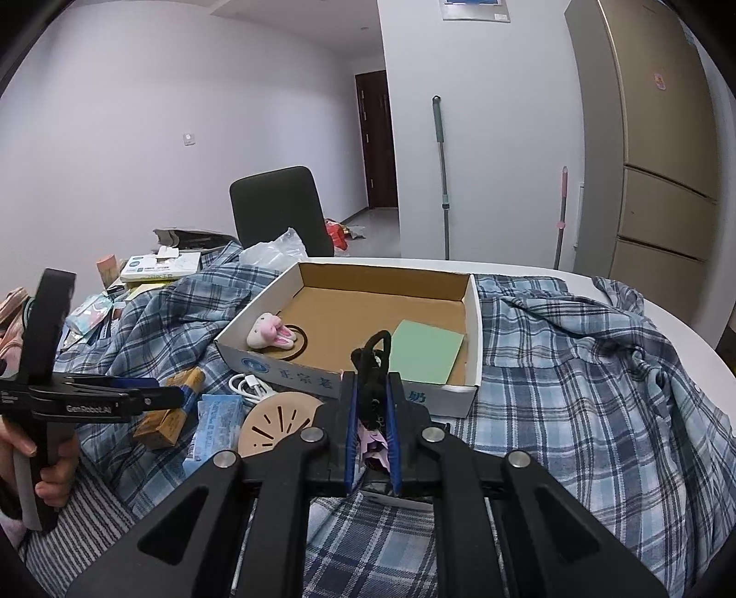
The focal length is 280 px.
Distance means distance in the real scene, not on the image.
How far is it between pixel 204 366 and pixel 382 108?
13.881ft

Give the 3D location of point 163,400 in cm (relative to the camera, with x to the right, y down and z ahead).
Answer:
(-16.3, 7.4, 17.4)

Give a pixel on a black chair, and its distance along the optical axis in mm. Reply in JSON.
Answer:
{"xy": [276, 207], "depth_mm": 1022}

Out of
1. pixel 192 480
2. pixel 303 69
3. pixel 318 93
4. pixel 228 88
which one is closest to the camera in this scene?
pixel 192 480

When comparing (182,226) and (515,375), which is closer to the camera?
(515,375)

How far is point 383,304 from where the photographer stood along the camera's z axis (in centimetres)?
35.6

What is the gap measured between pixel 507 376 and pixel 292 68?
3.180 metres

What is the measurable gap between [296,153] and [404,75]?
1.722 m

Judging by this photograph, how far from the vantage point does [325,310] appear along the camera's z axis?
353 millimetres

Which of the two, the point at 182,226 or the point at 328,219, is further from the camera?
the point at 328,219

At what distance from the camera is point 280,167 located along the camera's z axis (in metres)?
2.285

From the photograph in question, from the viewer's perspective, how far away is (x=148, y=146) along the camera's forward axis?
3.537 feet

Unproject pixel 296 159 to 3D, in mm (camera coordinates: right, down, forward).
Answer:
(-690, -1466, 2473)

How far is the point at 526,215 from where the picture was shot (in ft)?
3.798

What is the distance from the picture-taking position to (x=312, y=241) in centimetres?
116.6

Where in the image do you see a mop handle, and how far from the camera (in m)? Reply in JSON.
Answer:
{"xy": [439, 124], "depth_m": 1.090}

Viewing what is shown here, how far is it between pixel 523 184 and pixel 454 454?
4.576ft

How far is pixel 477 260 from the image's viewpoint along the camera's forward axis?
1.373 metres

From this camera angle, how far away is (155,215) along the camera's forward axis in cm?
127.2

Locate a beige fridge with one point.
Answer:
(663, 161)
